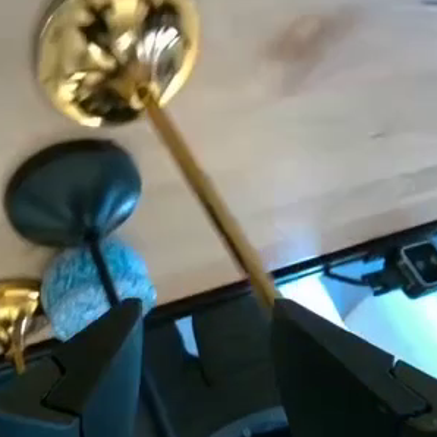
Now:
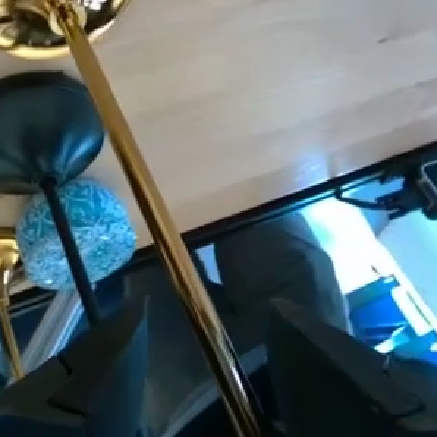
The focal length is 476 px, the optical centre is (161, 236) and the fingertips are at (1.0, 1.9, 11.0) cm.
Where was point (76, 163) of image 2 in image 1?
[113, 222]
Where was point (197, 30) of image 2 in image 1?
[227, 115]
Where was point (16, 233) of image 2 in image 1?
[43, 285]
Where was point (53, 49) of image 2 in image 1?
[117, 120]
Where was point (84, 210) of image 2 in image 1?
[113, 266]
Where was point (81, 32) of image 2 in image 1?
[154, 110]
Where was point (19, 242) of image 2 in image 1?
[46, 293]
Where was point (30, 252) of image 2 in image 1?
[57, 304]
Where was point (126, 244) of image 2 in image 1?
[148, 300]
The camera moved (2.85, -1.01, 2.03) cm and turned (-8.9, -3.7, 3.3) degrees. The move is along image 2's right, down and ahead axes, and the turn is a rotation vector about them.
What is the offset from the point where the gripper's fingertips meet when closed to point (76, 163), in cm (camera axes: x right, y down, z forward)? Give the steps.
Match in image 1: (113, 222)
Lens distortion: small
Without the rotation = (113, 222) rotated by (8.9, 3.7, -3.3) degrees = (141, 149)
Parallax in x = 141 − 76 = 65 px
Pixels from centre = 141 − 161 = -20 px
Depth = (focal length × move right − pixels from centre × move ahead) ÷ parallax = (476 × 2.85 − (-20) × 2.03) ÷ 65 = (1356.6 − (-40.6)) ÷ 65 = 1397.2 ÷ 65 = 21.5 cm
Right of the camera = (x − centre x) × depth ÷ focal length = (76 − 161) × 21.5 ÷ 476 = -3.8 cm
Down from the camera = (y − centre y) × depth ÷ focal length = (163 − 236) × 21.5 ÷ 476 = -3.3 cm
From the fingertips = (right, down, depth) − fingertips = (-3.8, -3.3, 21.5) − (1.0, 1.9, 11.0) = (-4.8, -5.2, 10.5) cm
Between the fingers? no
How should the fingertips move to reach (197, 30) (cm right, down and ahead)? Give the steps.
Match in image 1: (227, 115)
Lens distortion: small
Without the rotation = (227, 115) rotated by (8.9, 3.7, -3.3) degrees = (253, 26)
Parallax in x = 253 − 197 = 56 px
Pixels from centre = 253 − 161 = 92 px
Depth = (focal length × move right − pixels from centre × move ahead) ÷ parallax = (476 × 2.85 − 92 × 2.03) ÷ 56 = (1356.6 − 186.76) ÷ 56 = 1169.84 ÷ 56 = 20.9 cm
Right of the camera = (x − centre x) × depth ÷ focal length = (197 − 161) × 20.9 ÷ 476 = 1.6 cm
Down from the camera = (y − centre y) × depth ÷ focal length = (30 − 236) × 20.9 ÷ 476 = -9.0 cm
From the fingertips = (right, down, depth) − fingertips = (1.6, -9.0, 20.9) − (1.0, 1.9, 11.0) = (0.6, -10.9, 9.9) cm
Between the fingers? no
